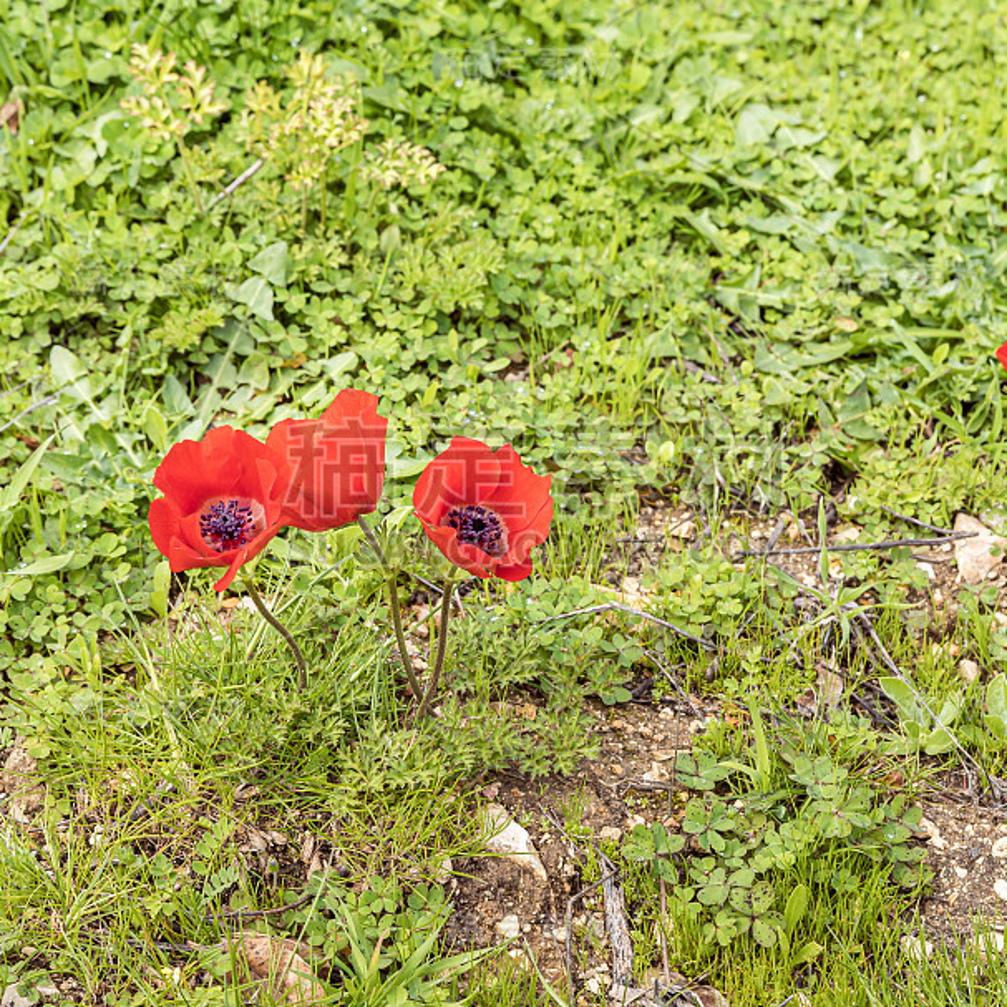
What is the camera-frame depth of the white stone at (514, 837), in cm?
240.2
